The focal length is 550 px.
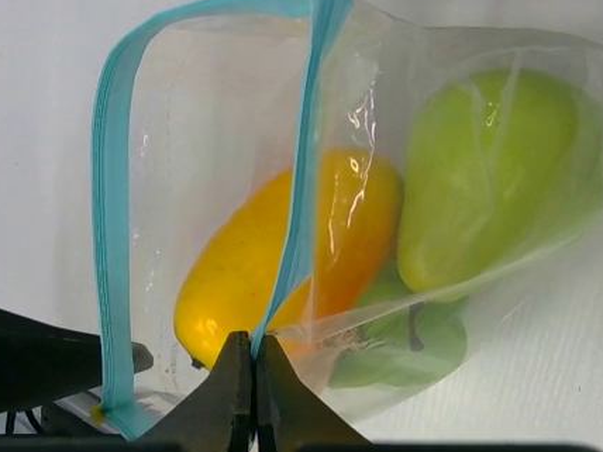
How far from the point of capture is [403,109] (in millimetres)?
261

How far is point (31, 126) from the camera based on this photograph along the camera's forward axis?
19.80 inches

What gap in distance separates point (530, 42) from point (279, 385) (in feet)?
0.724

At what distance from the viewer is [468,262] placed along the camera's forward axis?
23.2 centimetres

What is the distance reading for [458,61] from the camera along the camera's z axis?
27.0 cm

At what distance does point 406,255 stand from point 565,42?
0.386 ft

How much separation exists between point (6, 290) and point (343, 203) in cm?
47.2

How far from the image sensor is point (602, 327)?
0.252 m

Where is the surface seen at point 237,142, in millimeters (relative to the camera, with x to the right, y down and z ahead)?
(-41, -52, 353)

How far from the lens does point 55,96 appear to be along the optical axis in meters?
0.479

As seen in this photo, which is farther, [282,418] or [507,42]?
[507,42]

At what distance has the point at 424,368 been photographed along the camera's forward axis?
28.5 cm

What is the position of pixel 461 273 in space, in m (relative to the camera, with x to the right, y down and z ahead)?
(0.066, 0.020, 0.235)

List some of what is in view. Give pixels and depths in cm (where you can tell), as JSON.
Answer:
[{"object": "blue zipper", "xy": [303, 175]}, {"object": "green pear", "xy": [488, 172], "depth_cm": 22.6}]

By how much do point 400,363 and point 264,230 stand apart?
0.127 metres

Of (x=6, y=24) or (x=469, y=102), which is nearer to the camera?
(x=469, y=102)

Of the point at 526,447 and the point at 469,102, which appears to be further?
the point at 469,102

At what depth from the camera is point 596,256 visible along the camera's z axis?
0.831ft
